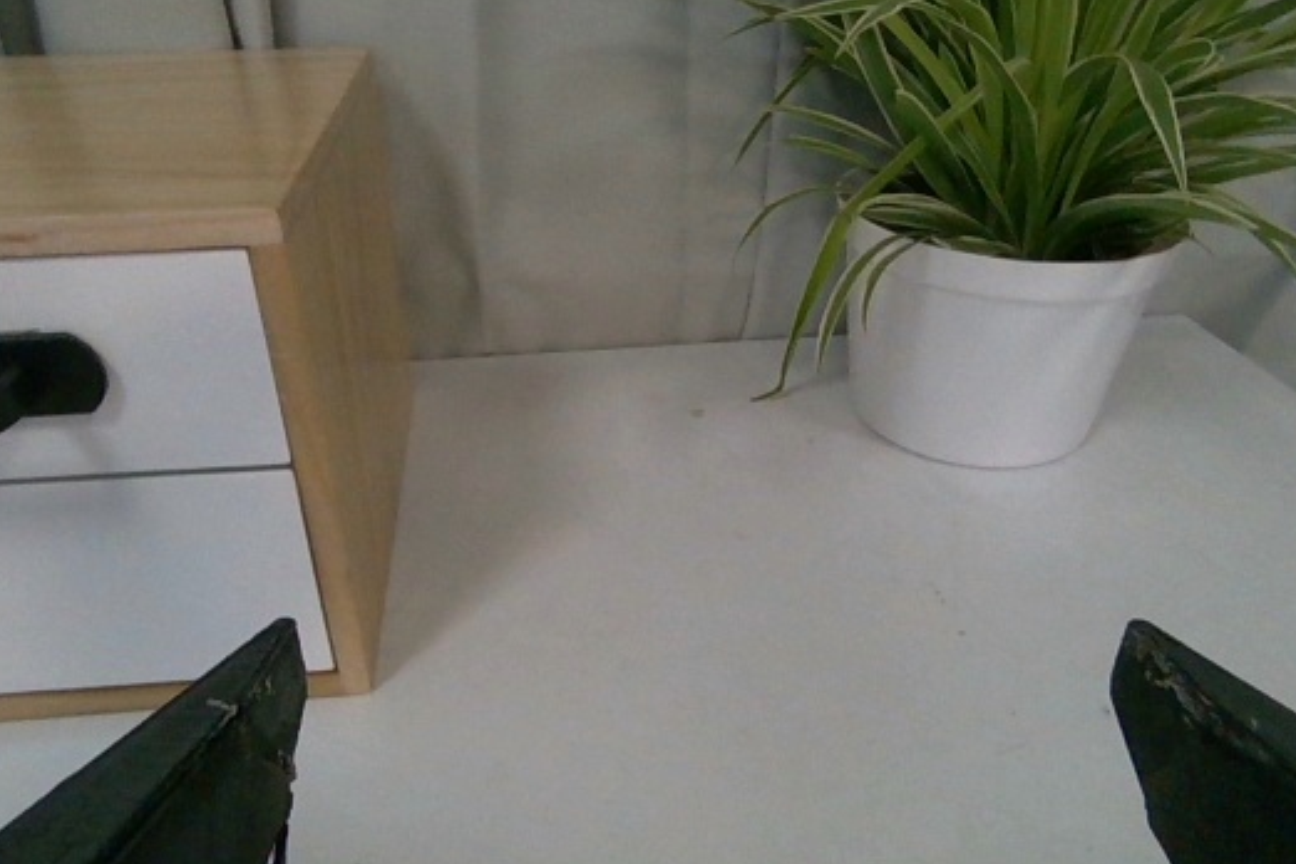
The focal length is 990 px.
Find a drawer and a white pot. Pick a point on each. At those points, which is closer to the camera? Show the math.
Drawer: at (187, 351), depth ≈ 31.9 cm
White pot: at (1009, 351), depth ≈ 50.5 cm
Compare the depths: 31.9 < 50.5
Closer to the camera: drawer
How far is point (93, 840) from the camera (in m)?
0.068
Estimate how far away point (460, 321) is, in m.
0.650
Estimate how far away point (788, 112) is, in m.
0.579
